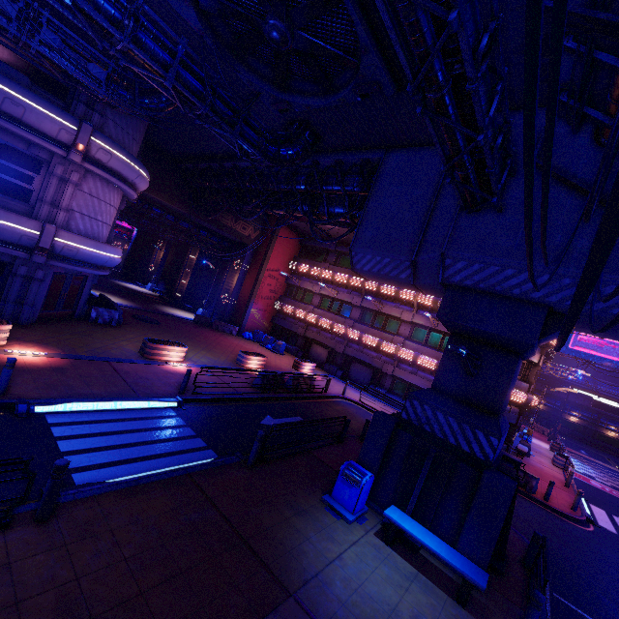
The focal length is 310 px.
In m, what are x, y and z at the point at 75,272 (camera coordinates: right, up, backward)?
(-12.50, 1.99, -16.56)

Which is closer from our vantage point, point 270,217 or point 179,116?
point 179,116

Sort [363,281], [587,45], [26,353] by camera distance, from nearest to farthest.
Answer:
[587,45]
[26,353]
[363,281]

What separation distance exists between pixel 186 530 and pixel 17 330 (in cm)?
1269

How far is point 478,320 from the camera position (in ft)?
30.6

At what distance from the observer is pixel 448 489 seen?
856 cm

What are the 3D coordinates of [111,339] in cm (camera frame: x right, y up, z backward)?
(-1048, -161, -1641)

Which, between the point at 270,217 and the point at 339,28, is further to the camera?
the point at 270,217

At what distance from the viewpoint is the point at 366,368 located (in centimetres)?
2773

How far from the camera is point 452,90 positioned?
5965mm

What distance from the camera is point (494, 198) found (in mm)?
8031

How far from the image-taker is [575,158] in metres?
8.01

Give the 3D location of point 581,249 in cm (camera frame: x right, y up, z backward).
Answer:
(664, 147, -755)

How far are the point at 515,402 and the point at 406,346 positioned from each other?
27.1 ft

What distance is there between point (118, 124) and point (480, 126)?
16557 millimetres

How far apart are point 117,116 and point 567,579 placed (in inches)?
1006

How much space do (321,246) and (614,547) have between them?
28586 millimetres

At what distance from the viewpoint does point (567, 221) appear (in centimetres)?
784

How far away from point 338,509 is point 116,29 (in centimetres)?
1412

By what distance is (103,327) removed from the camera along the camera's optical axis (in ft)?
59.3

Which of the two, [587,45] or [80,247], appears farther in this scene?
[80,247]

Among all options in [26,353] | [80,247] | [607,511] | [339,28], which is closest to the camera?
[339,28]

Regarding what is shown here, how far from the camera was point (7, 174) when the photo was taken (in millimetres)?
12852
